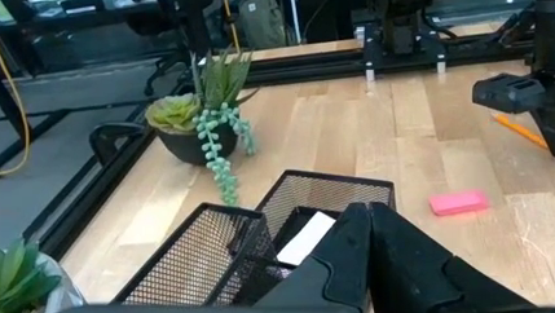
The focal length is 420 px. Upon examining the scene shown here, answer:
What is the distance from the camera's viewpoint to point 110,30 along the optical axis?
11.599ft

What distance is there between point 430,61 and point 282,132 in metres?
0.248

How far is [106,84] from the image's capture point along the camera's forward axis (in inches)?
130.25

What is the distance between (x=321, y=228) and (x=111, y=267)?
0.199 m

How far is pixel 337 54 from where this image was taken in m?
0.682

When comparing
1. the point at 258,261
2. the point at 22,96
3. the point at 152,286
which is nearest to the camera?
the point at 152,286

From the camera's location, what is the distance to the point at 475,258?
317 millimetres

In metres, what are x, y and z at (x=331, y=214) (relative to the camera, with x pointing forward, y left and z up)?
(0.387, -0.051, -0.053)

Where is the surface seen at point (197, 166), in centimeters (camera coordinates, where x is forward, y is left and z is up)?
(52.5, 9.6, -1.2)

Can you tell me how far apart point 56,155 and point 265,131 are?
224.0 centimetres

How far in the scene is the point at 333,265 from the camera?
70 millimetres

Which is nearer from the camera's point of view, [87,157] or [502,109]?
[502,109]

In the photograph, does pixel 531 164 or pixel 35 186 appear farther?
pixel 35 186

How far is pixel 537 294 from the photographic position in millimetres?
279

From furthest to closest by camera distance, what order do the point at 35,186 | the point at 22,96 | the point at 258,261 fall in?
the point at 22,96
the point at 35,186
the point at 258,261

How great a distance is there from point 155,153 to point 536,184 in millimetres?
452

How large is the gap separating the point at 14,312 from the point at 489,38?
0.651 metres

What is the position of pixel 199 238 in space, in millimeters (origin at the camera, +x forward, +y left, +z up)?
(286, 51, -54)

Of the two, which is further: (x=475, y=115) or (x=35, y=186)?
(x=35, y=186)

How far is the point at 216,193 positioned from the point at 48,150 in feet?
7.858

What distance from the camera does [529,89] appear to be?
33.1cm

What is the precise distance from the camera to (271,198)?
1.207 ft

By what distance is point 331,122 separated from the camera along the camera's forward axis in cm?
54.6
